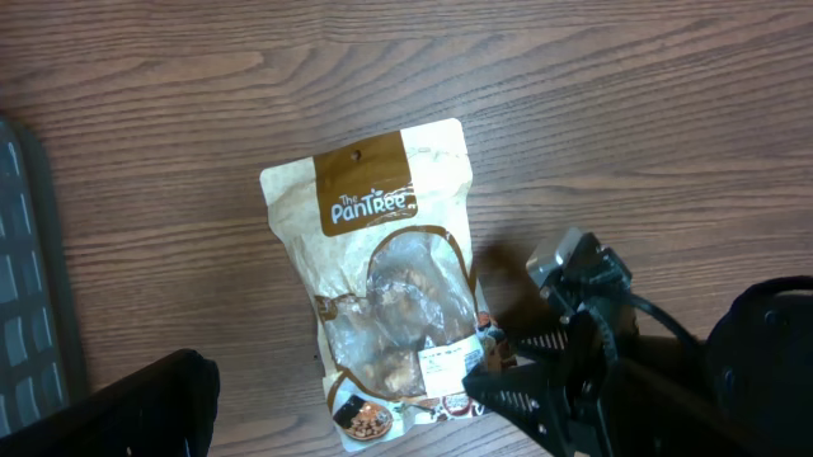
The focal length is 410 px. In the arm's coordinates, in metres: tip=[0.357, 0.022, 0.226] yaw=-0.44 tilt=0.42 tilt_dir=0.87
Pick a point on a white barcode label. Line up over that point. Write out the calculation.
White barcode label: at (443, 366)
Where the gripper would land: (375, 261)
Offset right in the picture ~ 0.050 m
Offset up in the picture ~ -0.076 m
Picture right, in the arm's axes = (cos(yaw), sin(yaw)) = (cos(-0.44), sin(-0.44)) = (0.905, -0.426)
Picture up, in the arm's axes = (-sin(yaw), cos(yaw)) = (0.426, 0.905)
Move = offset right * picture right + offset up * picture up = 0.050 * (0.905, -0.426) + (-0.076) * (0.426, 0.905) = (0.013, -0.090) m
Goal = tip + move = (0.357, 0.022) + (0.013, -0.090) = (0.370, -0.068) m
Distance to move = sqrt(0.013**2 + (-0.090)**2) = 0.091 m
Lined up before moving (within 0.02 m)? 0.091 >= 0.02, so no
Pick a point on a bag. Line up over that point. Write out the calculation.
Bag: at (380, 279)
Where the gripper would land: (375, 261)
Offset right in the picture ~ 0.004 m
Offset up in the picture ~ -0.013 m
Picture right, in the arm's axes = (cos(yaw), sin(yaw)) = (cos(-0.44), sin(-0.44)) = (0.905, -0.426)
Picture up, in the arm's axes = (-sin(yaw), cos(yaw)) = (0.426, 0.905)
Move = offset right * picture right + offset up * picture up = 0.004 * (0.905, -0.426) + (-0.013) * (0.426, 0.905) = (-0.002, -0.013) m
Goal = tip + move = (0.357, 0.022) + (-0.002, -0.013) = (0.355, 0.009) m
Distance to move = sqrt((-0.002)**2 + (-0.013)**2) = 0.013 m
Lined up before moving (within 0.02 m)? 0.013 < 0.02, so yes
